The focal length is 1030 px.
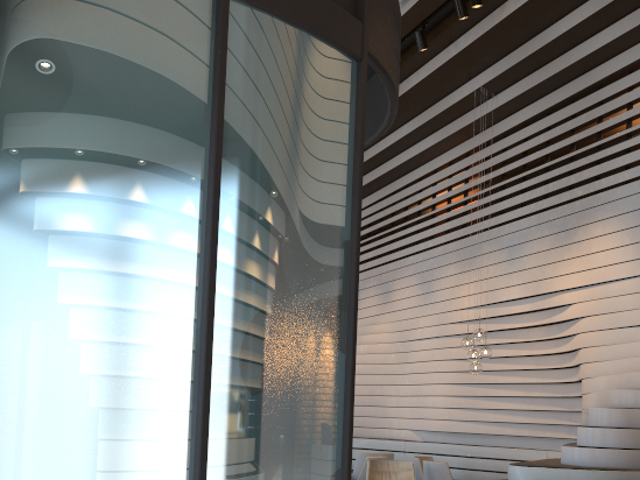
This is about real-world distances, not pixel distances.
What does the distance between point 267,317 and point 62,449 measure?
0.68 m

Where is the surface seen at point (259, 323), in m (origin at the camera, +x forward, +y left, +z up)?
(2.80, 0.16, -0.23)

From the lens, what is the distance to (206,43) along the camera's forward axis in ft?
9.09

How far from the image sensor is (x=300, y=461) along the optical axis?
2880 mm

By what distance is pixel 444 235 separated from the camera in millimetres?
15705

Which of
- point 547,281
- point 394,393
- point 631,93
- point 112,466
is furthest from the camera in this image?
point 394,393

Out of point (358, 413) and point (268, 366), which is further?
point (358, 413)

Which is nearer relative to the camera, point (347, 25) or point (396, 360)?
point (347, 25)

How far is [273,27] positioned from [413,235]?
14.1m

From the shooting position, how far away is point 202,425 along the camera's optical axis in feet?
8.53

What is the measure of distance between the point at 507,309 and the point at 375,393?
4.12m

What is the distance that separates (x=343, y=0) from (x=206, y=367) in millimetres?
1270

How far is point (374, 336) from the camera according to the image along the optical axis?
17708 mm

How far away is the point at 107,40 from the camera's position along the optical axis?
2.61 meters

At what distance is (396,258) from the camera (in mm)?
17479

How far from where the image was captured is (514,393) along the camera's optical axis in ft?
45.7

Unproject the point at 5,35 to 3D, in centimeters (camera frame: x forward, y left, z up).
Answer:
(251, 74, 48)

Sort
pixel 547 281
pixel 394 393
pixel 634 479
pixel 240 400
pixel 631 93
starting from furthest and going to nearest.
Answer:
pixel 394 393 → pixel 547 281 → pixel 631 93 → pixel 634 479 → pixel 240 400

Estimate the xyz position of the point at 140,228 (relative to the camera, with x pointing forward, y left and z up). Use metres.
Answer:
(2.59, 0.45, 0.03)

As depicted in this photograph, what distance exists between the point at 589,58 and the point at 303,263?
9.61 m

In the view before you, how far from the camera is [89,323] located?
2.49 metres

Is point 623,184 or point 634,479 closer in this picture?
point 634,479

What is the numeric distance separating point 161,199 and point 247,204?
27cm
